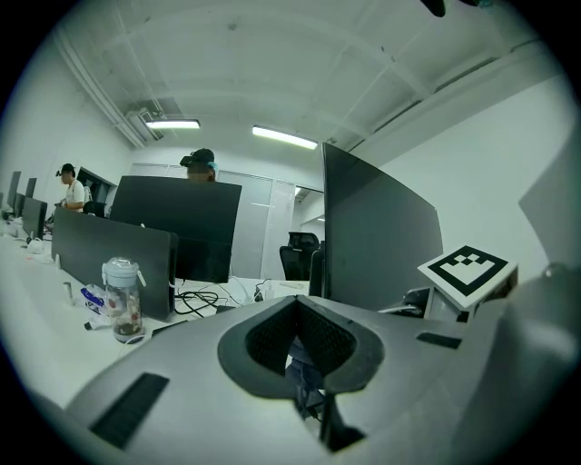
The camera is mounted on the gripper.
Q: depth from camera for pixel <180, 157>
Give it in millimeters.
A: 2293 mm
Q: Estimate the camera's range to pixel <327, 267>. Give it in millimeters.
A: 191 mm
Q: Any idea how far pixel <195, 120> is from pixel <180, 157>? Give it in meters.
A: 1.060 m
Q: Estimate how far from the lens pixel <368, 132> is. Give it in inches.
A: 94.2 in
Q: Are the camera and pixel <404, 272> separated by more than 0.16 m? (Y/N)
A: Y
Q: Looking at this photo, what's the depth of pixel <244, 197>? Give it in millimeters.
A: 2633 mm
